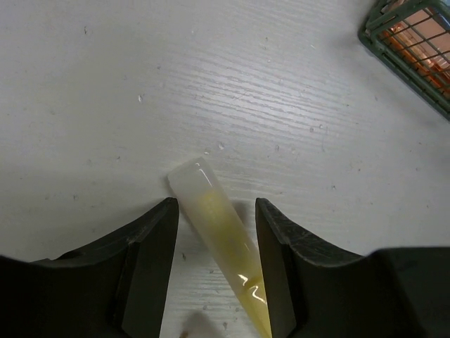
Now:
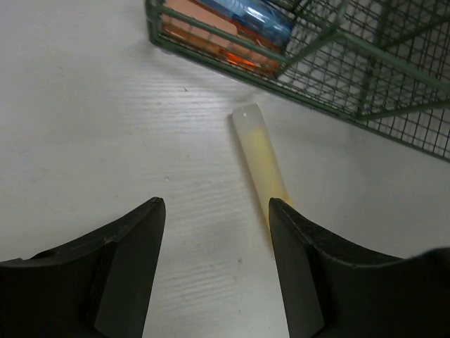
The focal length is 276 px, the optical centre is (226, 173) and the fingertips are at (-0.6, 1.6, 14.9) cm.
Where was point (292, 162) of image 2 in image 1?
out of view
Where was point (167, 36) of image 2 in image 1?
[380, 40]
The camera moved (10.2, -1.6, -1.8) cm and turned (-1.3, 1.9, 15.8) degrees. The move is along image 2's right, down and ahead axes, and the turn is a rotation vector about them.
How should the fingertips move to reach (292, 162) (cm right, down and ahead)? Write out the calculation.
Match in image 1: out of view, so can't triangulate
Depth ≈ 21.5 cm
Right of the camera = (x − centre x) × depth ÷ focal length = (292 − 226) × 21.5 ÷ 276 = 5.1 cm
Down from the camera = (y − centre y) × depth ÷ focal length = (162 − 173) × 21.5 ÷ 276 = -0.9 cm
From the fingertips = (right, down, depth) − fingertips = (5.1, -0.9, 21.5) − (-0.6, 1.6, 14.9) = (5.7, -2.5, 6.6) cm
Between the fingers? no
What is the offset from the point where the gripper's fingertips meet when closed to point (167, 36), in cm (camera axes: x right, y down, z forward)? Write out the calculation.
Match in image 1: (380, 40)
Lens distortion: small
With the camera's turn undone = (380, 40) rotated by (1.3, -1.9, -15.8) degrees = (328, -1)
Parallax in x = 328 − 167 = 161 px
Pixels from centre = 328 − 226 = 102 px
Depth = (focal length × move right − pixels from centre × move ahead) ÷ parallax = (276 × 10.2 − 102 × (-1.8)) ÷ 161 = (2815.2 − (-183.6)) ÷ 161 = 2998.8 ÷ 161 = 18.6 cm
Right of the camera = (x − centre x) × depth ÷ focal length = (167 − 226) × 18.6 ÷ 276 = -4.0 cm
Down from the camera = (y − centre y) × depth ÷ focal length = (36 − 173) × 18.6 ÷ 276 = -9.2 cm
From the fingertips = (right, down, depth) − fingertips = (-4.0, -9.2, 18.6) − (-0.6, 1.6, 14.9) = (-3.4, -10.8, 3.7) cm
Between the fingers? no
